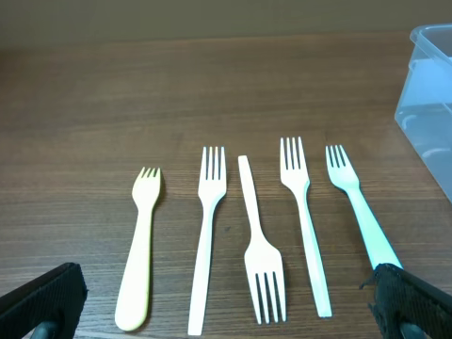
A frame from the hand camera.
The lateral move that lines the hand up with the pale utensil handle at 311,245 is 6.5 centimeters right.
From the end effector fingertips to the white fork at 294,170 it is 22.1 centimeters.
Depth-wise, along the approach, the pale utensil handle at 311,245 lies in front of the fingers by 12.4 centimeters.
